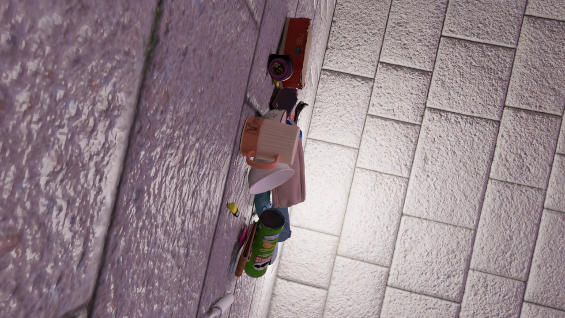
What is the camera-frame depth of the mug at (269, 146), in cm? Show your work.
Edges: (240, 139), (296, 150)
Physical span parallel to the image plane ≈ 11.4 cm
Span in pixels = √((296 - 240)² + (150 - 139)²) = 57 px
Focal length ≈ 410 px
Depth = focal length × physical span / span in pixels = 410 × 11.4 / 57 = 82.0 cm
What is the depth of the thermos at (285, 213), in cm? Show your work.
Edges: (272, 193), (280, 242)
Physical span parallel to the image plane ≈ 15.1 cm
Span in pixels = √((280 - 272)² + (242 - 193)²) = 50 px
Depth = focal length × physical span / span in pixels = 410 × 15.1 / 50 = 123.8 cm
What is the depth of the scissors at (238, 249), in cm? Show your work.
Edges: (247, 224), (228, 273)
Physical span parallel to the image plane ≈ 13.1 cm
Span in pixels = √((247 - 228)² + (273 - 224)²) = 53 px
Depth = focal length × physical span / span in pixels = 410 × 13.1 / 53 = 101.3 cm
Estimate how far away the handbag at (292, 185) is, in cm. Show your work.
Edges: (299, 138), (301, 202)
Physical span parallel to the image plane ≈ 17.8 cm
Span in pixels = √((301 - 299)² + (202 - 138)²) = 64 px
Depth = focal length × physical span / span in pixels = 410 × 17.8 / 64 = 114.0 cm
